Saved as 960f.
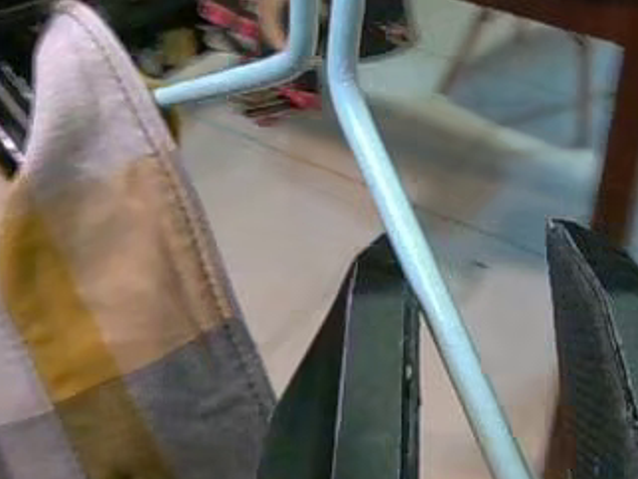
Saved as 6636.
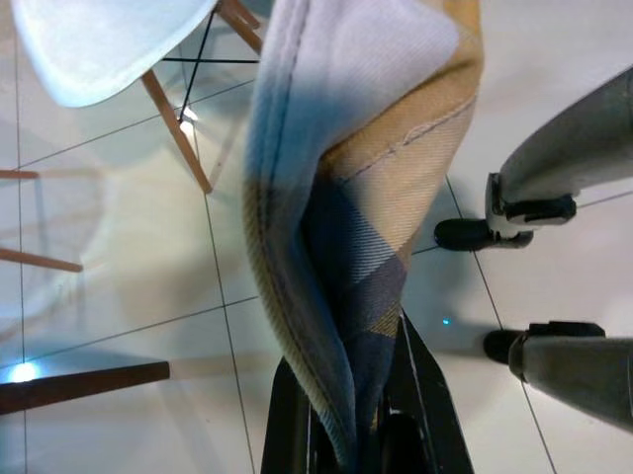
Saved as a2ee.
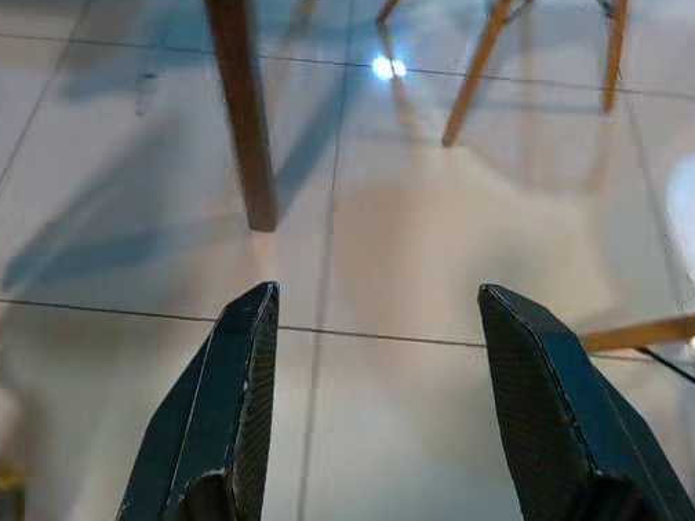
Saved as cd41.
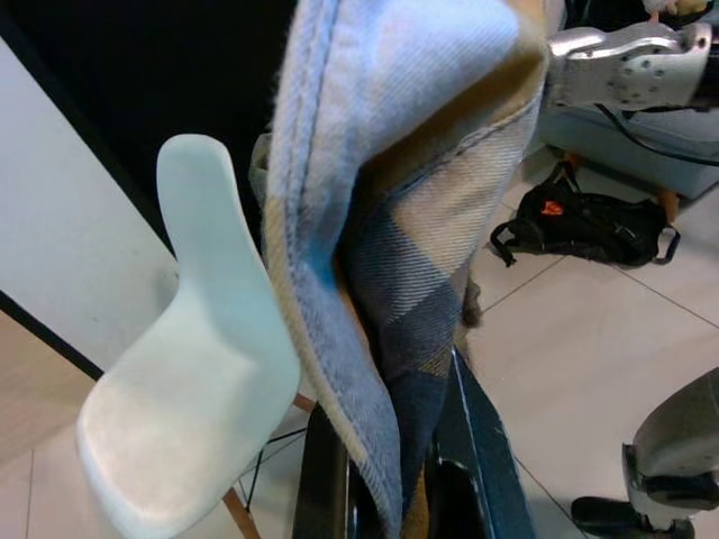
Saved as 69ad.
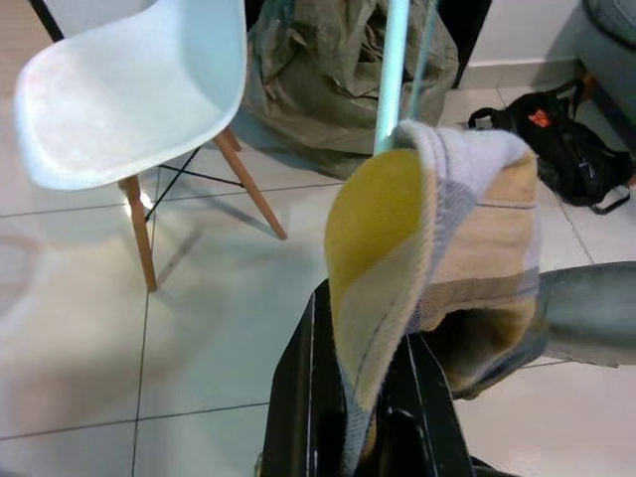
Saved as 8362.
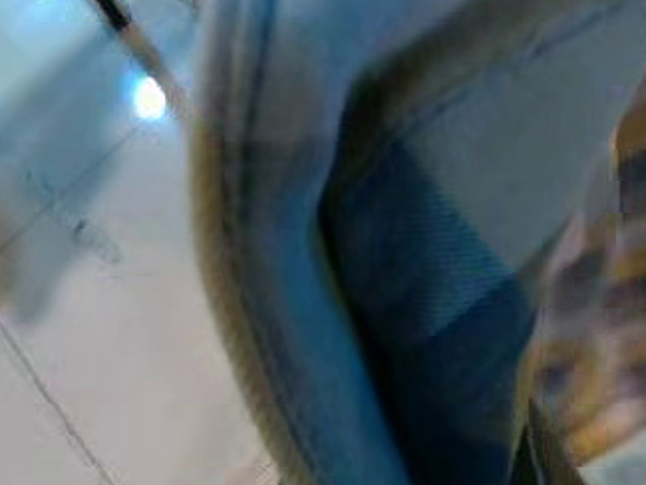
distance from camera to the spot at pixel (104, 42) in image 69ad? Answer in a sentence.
The distance between the camera and the spot at pixel (104, 42) in image 69ad comes out to 857mm.
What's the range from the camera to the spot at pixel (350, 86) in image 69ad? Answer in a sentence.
The picture puts the spot at pixel (350, 86) in image 69ad at a depth of 880mm.
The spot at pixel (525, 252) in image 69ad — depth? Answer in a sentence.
Measured from the camera, the spot at pixel (525, 252) in image 69ad is 92mm away.
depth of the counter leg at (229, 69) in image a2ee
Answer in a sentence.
The estimated depth of the counter leg at (229, 69) in image a2ee from the camera is 599mm.
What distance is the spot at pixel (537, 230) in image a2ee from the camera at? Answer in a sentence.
The z-distance from the camera to the spot at pixel (537, 230) in image a2ee is 919mm.
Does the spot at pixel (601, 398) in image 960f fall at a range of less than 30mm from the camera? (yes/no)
no
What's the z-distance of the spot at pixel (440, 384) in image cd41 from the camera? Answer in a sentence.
The camera is separated from the spot at pixel (440, 384) in image cd41 by 67mm.
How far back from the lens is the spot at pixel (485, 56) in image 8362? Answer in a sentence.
The distance between the camera and the spot at pixel (485, 56) in image 8362 comes out to 60mm.
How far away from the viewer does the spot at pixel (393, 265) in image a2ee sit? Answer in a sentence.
Looking through the camera, the spot at pixel (393, 265) in image a2ee is about 884mm away.
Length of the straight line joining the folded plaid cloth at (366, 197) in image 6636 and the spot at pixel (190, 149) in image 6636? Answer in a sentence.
The direct distance between the folded plaid cloth at (366, 197) in image 6636 and the spot at pixel (190, 149) in image 6636 works out to 832mm.
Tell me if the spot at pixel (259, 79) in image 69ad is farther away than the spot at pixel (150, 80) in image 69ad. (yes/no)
yes
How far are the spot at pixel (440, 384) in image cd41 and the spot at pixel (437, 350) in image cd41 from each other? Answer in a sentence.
The distance from the spot at pixel (440, 384) in image cd41 to the spot at pixel (437, 350) in image cd41 is 6mm.
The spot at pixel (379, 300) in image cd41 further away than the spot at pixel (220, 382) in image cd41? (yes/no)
no
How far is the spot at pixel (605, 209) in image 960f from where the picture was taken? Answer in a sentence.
The distance from the camera to the spot at pixel (605, 209) in image 960f is 742mm.
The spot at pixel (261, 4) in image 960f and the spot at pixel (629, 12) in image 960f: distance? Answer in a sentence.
A straight line from the spot at pixel (261, 4) in image 960f to the spot at pixel (629, 12) in image 960f would be 370mm long.
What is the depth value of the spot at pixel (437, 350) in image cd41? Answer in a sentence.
Judging by eye, the spot at pixel (437, 350) in image cd41 is 66mm from the camera.
